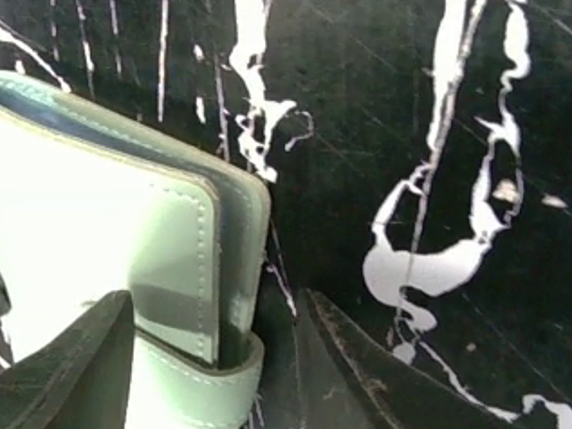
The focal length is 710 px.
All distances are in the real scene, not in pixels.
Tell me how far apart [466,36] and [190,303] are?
0.250 feet

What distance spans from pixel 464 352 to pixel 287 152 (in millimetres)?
50

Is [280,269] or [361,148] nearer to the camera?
[361,148]

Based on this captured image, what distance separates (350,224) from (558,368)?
0.044m

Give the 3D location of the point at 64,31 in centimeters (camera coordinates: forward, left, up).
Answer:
(14.9, 4.8, 4.0)

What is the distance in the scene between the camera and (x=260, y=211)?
142 millimetres

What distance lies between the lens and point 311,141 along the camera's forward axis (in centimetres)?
13.0

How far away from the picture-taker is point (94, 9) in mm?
141

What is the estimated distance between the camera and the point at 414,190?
12.4 cm

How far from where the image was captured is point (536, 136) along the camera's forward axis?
0.357 ft

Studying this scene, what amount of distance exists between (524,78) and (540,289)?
0.121 feet

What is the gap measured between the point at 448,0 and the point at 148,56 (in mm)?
62

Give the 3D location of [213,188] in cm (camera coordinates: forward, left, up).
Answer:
(13.3, 1.4, 0.5)

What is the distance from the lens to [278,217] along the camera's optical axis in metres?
0.144

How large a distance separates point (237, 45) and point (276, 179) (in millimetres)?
27

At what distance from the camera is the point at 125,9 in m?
0.137

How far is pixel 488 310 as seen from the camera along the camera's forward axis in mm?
129

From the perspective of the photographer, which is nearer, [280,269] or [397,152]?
[397,152]

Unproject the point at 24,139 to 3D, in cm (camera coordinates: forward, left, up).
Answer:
(14.7, 5.6, 1.6)

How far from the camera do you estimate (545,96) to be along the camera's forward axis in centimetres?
10.5
